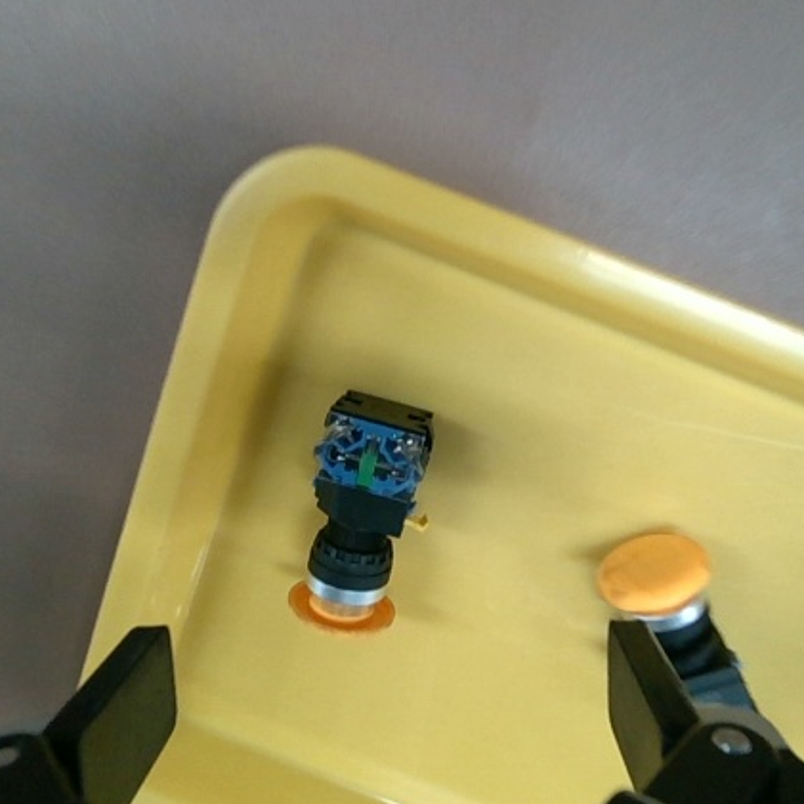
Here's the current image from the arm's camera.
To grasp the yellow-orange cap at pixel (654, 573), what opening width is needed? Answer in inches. Approximately 1.4 in.
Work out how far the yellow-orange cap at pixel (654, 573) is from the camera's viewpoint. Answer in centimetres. Approximately 24.2 cm.
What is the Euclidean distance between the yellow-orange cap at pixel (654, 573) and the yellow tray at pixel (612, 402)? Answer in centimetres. Approximately 5.9 cm.
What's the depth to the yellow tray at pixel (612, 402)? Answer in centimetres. Approximately 25.9 cm.
